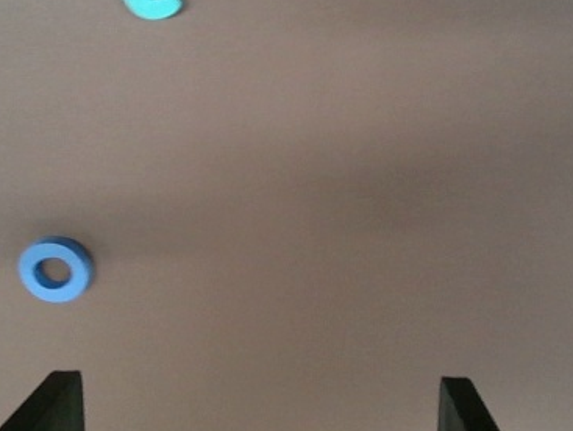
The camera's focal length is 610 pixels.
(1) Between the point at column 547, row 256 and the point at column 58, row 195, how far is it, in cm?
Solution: 24.3 cm.
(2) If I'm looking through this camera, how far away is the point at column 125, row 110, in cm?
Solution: 27.1 cm.
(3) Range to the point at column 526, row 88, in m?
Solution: 0.270 m.
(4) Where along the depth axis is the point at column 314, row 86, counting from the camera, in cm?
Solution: 26.8 cm.
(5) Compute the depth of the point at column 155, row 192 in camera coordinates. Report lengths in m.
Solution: 0.288 m.
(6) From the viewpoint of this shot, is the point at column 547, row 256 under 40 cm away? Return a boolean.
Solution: True
